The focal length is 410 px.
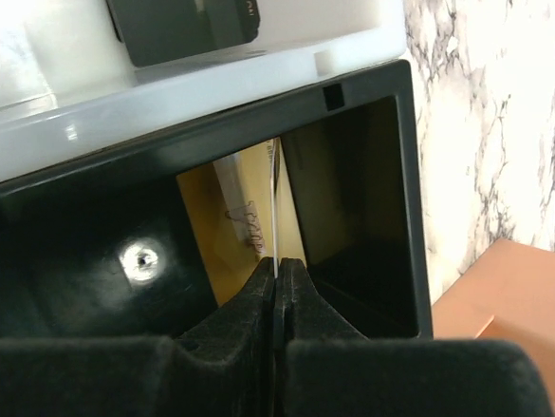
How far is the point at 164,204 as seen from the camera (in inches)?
7.01

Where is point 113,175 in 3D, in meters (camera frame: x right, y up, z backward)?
(-0.036, 0.007, -0.092)

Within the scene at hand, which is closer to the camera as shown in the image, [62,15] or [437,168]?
[62,15]

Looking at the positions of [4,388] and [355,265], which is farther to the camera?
[355,265]

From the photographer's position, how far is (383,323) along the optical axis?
0.18 meters

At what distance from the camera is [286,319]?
89 millimetres

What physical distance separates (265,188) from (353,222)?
0.151 ft

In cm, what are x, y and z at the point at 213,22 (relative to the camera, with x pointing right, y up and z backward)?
(-2.5, 7.5, -16.8)

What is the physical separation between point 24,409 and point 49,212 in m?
0.06

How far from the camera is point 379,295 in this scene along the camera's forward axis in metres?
0.18

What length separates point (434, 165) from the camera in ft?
0.90

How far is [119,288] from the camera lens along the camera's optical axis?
175mm

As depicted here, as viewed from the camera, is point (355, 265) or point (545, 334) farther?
point (545, 334)

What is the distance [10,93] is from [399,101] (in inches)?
5.13

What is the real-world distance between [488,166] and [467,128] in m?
0.04

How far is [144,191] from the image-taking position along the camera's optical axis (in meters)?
0.17

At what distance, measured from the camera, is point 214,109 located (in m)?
0.10

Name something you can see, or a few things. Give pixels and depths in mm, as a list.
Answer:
- thin card (275, 201): 206 mm
